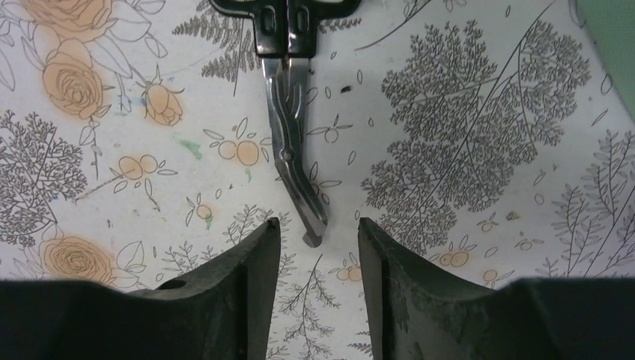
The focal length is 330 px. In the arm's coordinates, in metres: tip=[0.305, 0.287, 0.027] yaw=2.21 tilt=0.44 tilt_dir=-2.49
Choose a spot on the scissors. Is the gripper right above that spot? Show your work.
Scissors: pixel (285, 19)
Where the gripper would land: (319, 202)
Gap right in the picture ≈ -0.014 m
Gap up in the picture ≈ 0.085 m
Picture right, in the arm's axes = (cos(yaw), sin(yaw)) = (cos(2.21), sin(2.21)) = (-0.597, 0.803)
Picture up, in the arm's axes = (-sin(yaw), cos(yaw)) = (-0.803, -0.597)
Move = gap right · picture right + gap up · picture up = -0.014 · (-0.597, 0.803) + 0.085 · (-0.803, -0.597) = (-0.060, -0.062) m
Target = tip + move = (0.305, 0.287) + (-0.060, -0.062) = (0.245, 0.225) m
Distance to move = √((-0.060)² + (-0.062)²) = 0.086 m
Lined up (within 0.02 m)? 0.086 ≥ 0.02, so no
